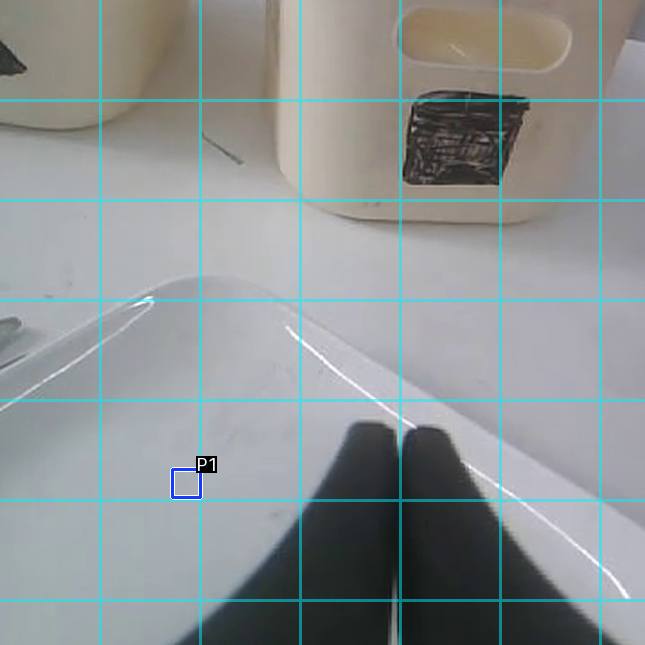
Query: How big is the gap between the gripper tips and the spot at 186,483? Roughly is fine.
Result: roughly 19cm
